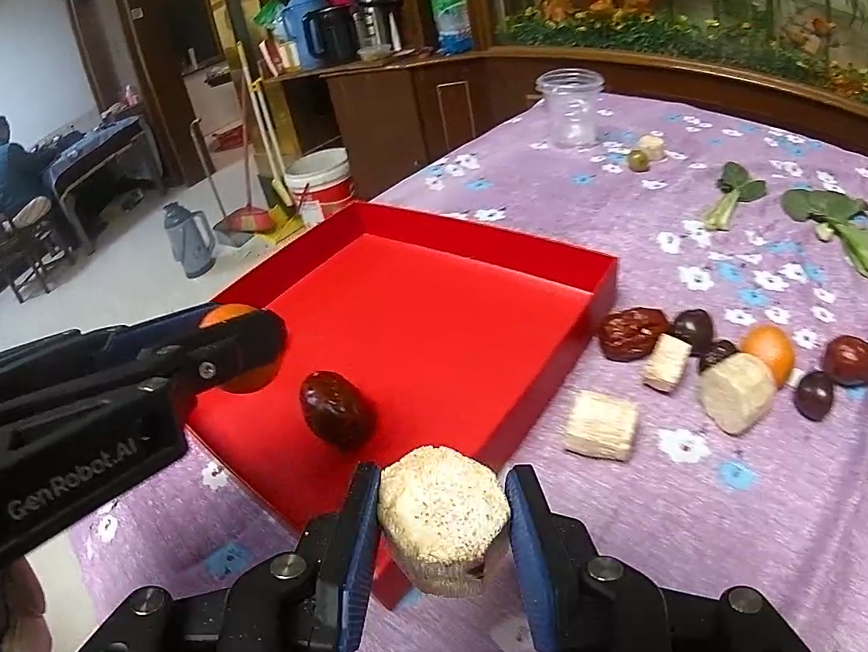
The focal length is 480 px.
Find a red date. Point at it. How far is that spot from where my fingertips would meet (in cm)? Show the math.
Where the fingertips would meet: pixel (443, 484), depth: about 12.9 cm
Red date: pixel (337, 408), depth: about 23.1 cm
Ahead = object depth - fingertip depth = 23.1 - 12.9 = 10.2 cm
Right of the fingertips: about -5.1 cm
Down from the fingertips: about -0.9 cm
Total distance = sqrt(ahead^2 + right^2 + down^2) = sqrt(10.2^2 + (-5.1)^2 + (-0.9)^2) = 11.4 cm
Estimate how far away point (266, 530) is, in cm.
21.3
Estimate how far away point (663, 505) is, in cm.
19.1
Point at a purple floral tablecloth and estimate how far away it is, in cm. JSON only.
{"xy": [794, 553], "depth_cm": 15.6}
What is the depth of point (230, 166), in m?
3.245
